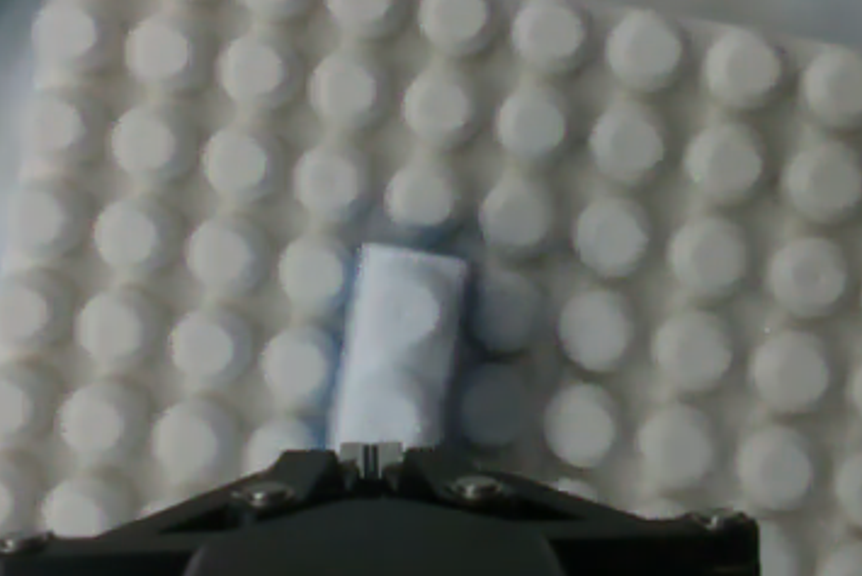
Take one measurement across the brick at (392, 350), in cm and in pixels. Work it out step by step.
Physical span ≈ 3.6 cm
Edges: (344, 343), (457, 360)
Apparent span = √((457 − 344)² + (360 − 343)²) = 114 px
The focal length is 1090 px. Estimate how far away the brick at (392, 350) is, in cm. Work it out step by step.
Distance = focal length × physical span ÷ apparent span = 1090 × 3.6 ÷ 114 = 34.4 cm
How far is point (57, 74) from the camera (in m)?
0.372
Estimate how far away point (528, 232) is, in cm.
36.1
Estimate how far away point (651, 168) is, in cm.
36.4
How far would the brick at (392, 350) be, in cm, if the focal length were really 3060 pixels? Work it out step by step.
Distance = focal length × physical span ÷ apparent span = 3060 × 3.6 ÷ 114 = 96.6 cm
